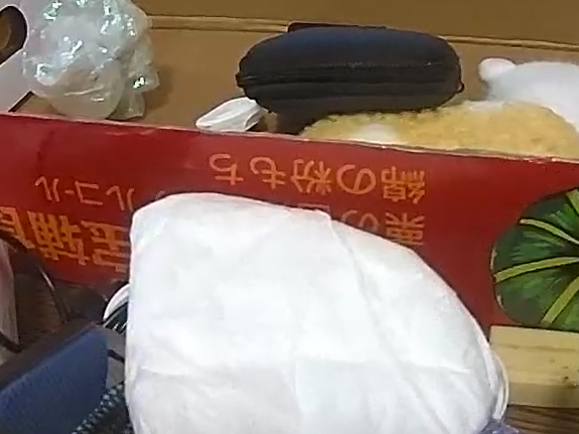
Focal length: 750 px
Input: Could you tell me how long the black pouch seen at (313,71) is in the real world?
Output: 2.7 inches.
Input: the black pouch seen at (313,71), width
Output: 1.1 inches.
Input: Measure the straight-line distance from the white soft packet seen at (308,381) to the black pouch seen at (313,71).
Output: 4.5 inches.
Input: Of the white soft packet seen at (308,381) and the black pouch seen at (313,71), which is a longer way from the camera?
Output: The black pouch.
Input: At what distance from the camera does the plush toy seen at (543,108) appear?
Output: 9.1 inches.
